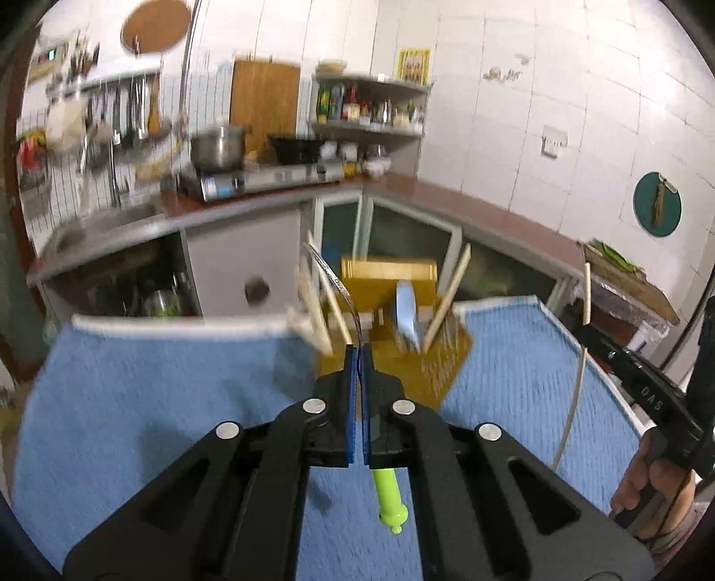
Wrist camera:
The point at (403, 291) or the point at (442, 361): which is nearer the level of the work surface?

The point at (442, 361)

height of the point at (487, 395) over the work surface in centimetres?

0.0 cm

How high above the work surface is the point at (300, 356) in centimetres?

0.0 cm

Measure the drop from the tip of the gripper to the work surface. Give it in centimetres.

19.6 cm

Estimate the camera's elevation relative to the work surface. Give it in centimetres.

29.6 cm

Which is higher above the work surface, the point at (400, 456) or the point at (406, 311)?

The point at (400, 456)

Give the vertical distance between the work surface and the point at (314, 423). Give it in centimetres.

22.1 cm

